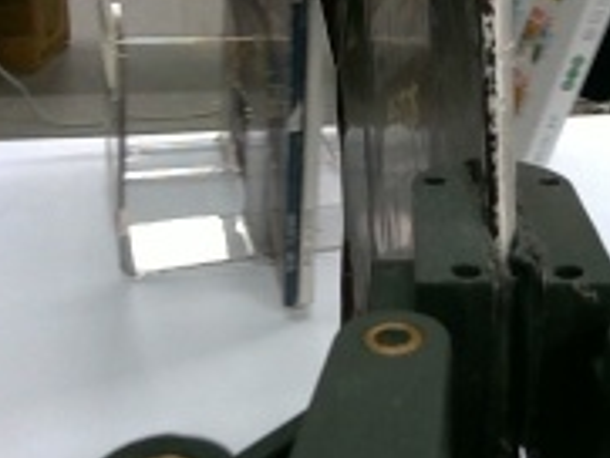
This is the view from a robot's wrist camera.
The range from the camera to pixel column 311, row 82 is 34.1cm.
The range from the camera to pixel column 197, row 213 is 49.4cm.
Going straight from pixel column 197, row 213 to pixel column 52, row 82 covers 161.9cm.
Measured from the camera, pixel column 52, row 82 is 196.6cm away.
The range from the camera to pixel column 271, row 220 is 44.7cm.
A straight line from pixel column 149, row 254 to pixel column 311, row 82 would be 17.1cm long.
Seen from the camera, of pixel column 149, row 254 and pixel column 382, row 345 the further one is pixel column 149, row 254.
